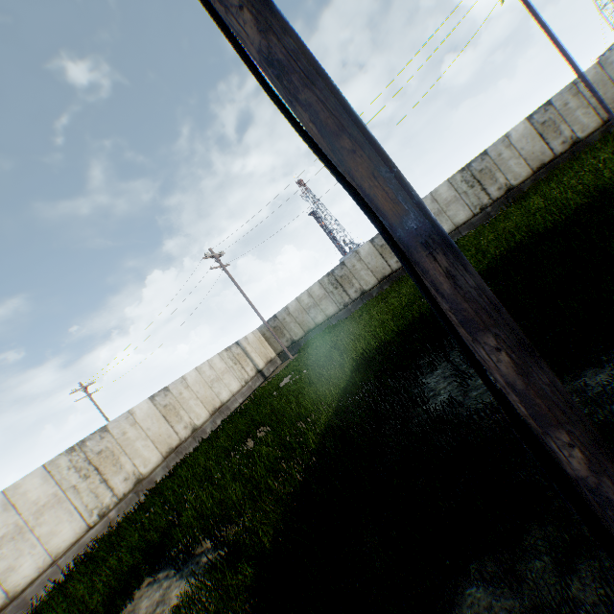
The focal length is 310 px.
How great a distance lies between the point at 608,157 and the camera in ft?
36.1

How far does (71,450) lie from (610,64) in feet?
103

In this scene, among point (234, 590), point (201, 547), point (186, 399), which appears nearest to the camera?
point (234, 590)

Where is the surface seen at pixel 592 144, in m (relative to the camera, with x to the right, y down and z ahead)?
(14.75, -8.40, 15.87)

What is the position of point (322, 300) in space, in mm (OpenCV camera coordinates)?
(1247, -491, 24188)

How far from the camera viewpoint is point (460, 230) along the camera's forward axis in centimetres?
1995

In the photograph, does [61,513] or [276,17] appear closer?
[276,17]

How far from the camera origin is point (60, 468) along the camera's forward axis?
459 inches

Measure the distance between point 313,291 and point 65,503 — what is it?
18.1 meters

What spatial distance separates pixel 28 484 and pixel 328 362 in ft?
37.9

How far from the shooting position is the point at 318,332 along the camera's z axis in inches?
981

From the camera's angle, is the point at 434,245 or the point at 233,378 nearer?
the point at 434,245

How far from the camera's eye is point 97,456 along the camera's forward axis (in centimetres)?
1275

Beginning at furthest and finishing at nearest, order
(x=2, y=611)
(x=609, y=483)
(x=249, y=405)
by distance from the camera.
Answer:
(x=249, y=405) > (x=2, y=611) > (x=609, y=483)

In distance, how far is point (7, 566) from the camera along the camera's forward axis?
9.41m

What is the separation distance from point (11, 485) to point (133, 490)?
408 centimetres

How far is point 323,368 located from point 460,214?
14.5 m

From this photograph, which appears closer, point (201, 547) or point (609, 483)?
point (609, 483)

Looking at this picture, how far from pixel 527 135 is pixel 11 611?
29823 mm

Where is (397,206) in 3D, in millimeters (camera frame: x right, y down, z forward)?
(382, -423, 1294)

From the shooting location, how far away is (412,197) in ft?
4.26

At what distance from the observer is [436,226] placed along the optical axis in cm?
130

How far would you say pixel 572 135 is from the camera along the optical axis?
1716 centimetres
